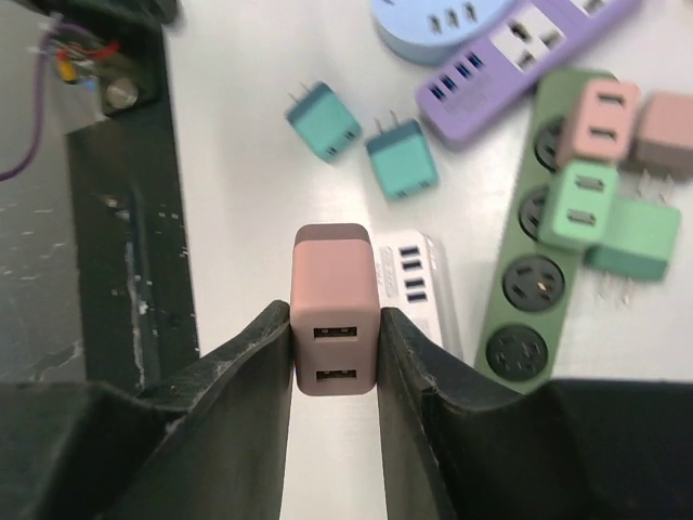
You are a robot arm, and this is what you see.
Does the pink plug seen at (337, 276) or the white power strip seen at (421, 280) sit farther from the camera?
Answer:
The white power strip.
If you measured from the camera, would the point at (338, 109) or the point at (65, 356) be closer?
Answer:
The point at (338, 109).
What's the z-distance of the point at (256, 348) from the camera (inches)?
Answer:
Around 3.8 inches.
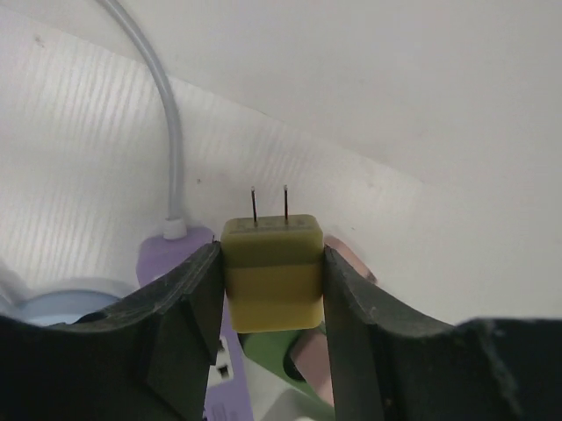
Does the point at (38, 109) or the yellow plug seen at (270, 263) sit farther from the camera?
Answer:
The point at (38, 109).
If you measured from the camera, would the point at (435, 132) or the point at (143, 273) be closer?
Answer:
The point at (143, 273).
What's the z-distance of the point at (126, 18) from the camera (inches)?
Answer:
Around 7.3 inches.
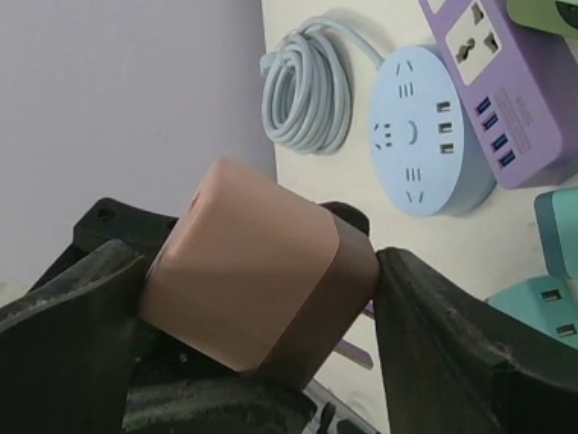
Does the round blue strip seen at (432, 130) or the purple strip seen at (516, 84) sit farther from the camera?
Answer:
The round blue strip.
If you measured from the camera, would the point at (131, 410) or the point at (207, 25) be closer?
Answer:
The point at (131, 410).
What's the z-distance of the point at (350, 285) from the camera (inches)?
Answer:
Around 5.2 inches.
